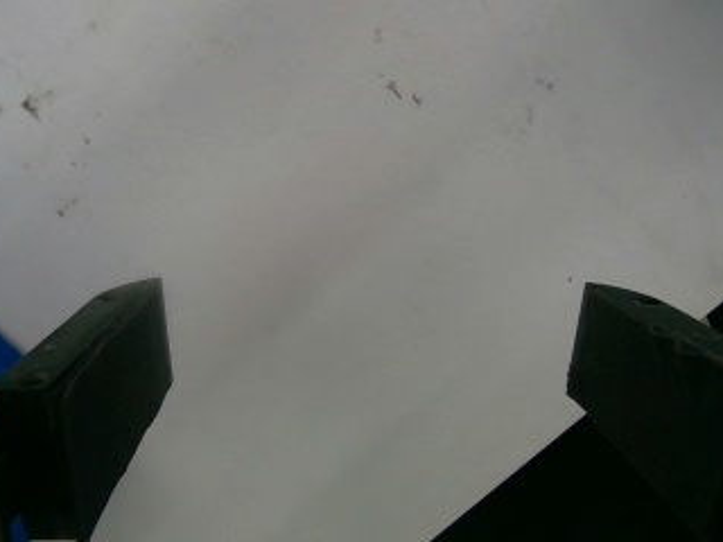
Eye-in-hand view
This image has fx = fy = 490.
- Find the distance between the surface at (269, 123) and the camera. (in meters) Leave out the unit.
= 0.190
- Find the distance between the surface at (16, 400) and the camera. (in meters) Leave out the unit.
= 0.057
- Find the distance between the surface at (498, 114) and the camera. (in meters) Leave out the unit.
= 0.199
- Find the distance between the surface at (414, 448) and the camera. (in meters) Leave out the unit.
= 0.223
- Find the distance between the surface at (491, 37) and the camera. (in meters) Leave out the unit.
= 0.193
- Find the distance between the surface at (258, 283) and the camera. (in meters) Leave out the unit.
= 0.202
